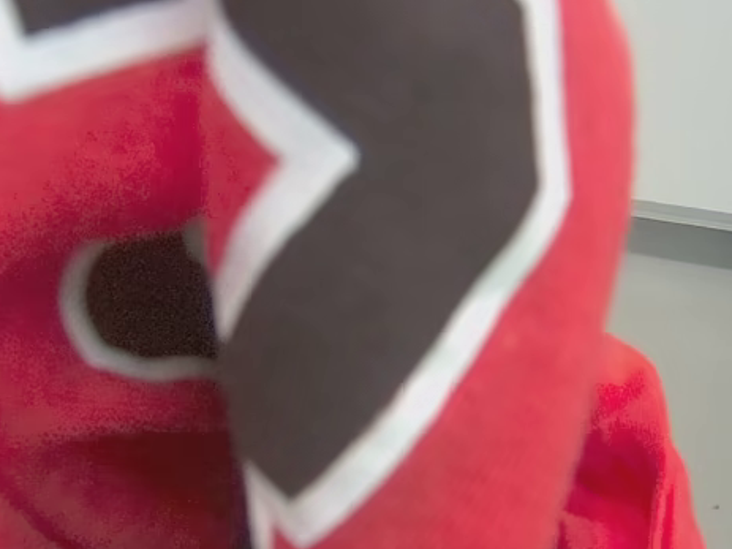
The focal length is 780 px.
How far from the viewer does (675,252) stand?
83.2 cm

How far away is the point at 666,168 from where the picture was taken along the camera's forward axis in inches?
29.91

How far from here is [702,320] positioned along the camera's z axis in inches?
29.59

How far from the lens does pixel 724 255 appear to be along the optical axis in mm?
818
